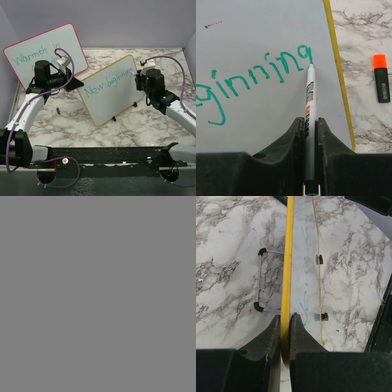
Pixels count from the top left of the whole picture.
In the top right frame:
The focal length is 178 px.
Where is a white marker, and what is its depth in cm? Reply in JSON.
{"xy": [310, 87], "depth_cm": 16.8}
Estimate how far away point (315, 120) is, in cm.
14.0
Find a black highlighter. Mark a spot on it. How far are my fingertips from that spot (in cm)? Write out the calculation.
Where the fingertips would meet: at (312, 121), depth ≈ 14.9 cm
Black highlighter: at (381, 79), depth ≈ 36.4 cm
Forward = object depth − fingertip depth = 36.4 − 14.9 = 21.5 cm
Right of the fingertips ≈ 13.4 cm
Down from the fingertips ≈ -5.9 cm
Distance = √(forward² + right² + down²) = √(21.5² + 13.4² + (-5.9)²) = 26.0 cm
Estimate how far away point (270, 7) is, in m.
0.154
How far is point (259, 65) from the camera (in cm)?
17.8
